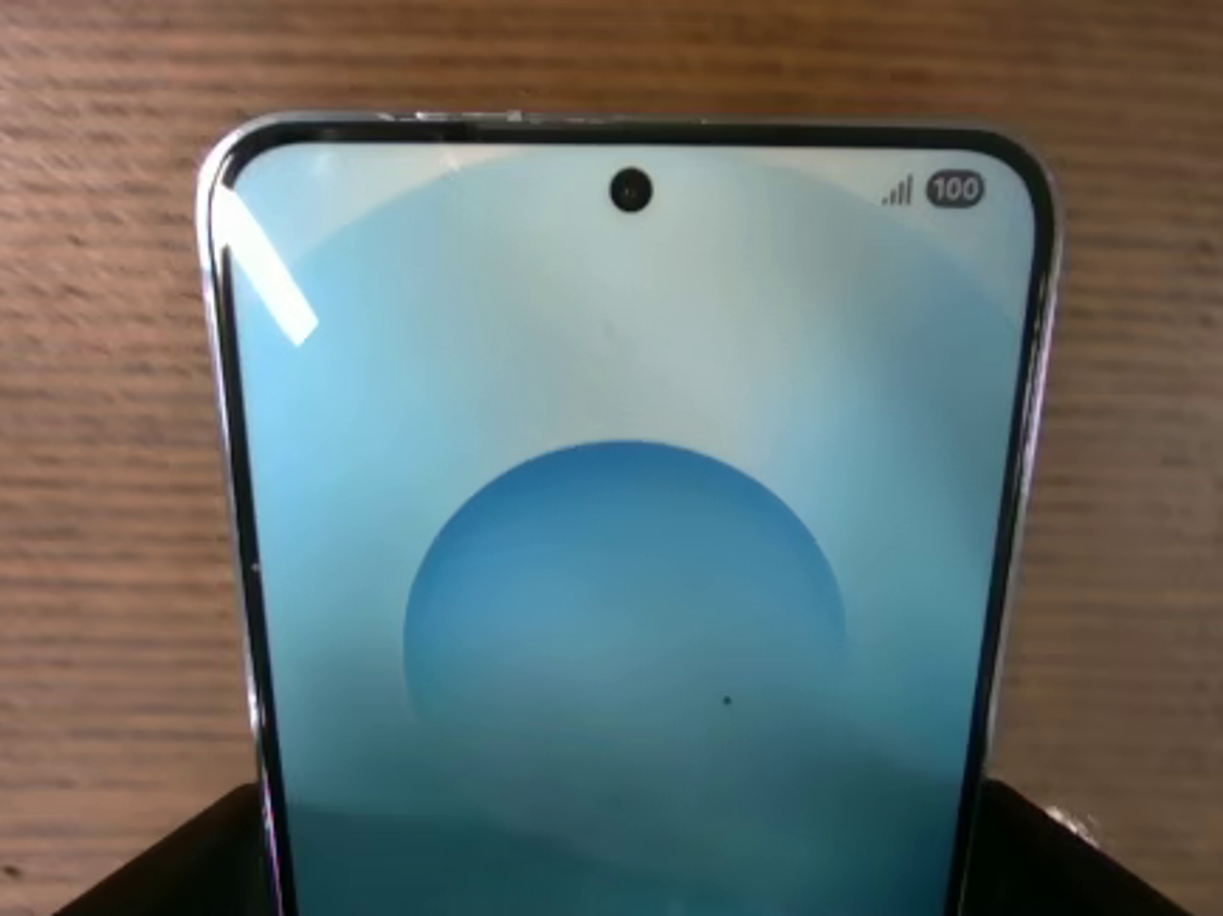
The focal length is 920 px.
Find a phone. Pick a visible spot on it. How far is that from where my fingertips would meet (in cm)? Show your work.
Where the fingertips would meet: pixel (612, 834), depth: about 9.5 cm
Phone: pixel (629, 353), depth: about 7.3 cm
Ahead = object depth - fingertip depth = 7.3 - 9.5 = -2.2 cm
Right of the fingertips: about 0.2 cm
Down from the fingertips: about -4.6 cm
Distance = sqrt(ahead^2 + right^2 + down^2) = sqrt((-2.2)^2 + 0.2^2 + (-4.6)^2) = 5.1 cm
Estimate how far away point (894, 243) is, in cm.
7.1
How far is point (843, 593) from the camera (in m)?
0.08
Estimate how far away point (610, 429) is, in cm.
7.5
